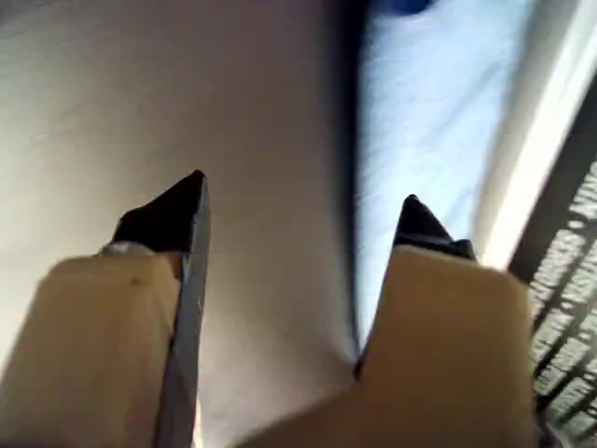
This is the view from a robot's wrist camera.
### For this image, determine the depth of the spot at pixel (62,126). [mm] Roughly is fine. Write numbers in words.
One hundred seventy-five millimetres.

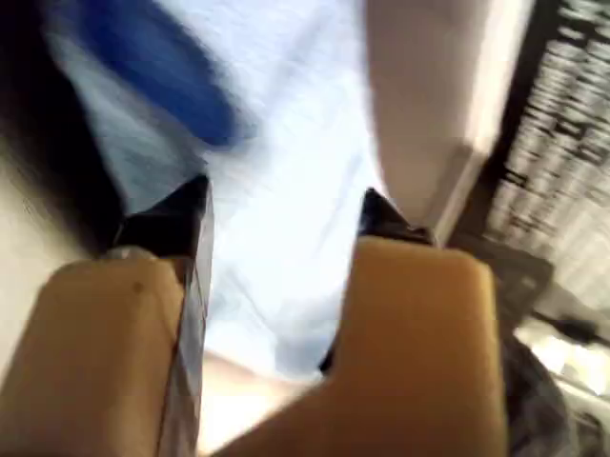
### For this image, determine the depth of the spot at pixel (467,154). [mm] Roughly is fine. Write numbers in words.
Seven hundred thirteen millimetres.

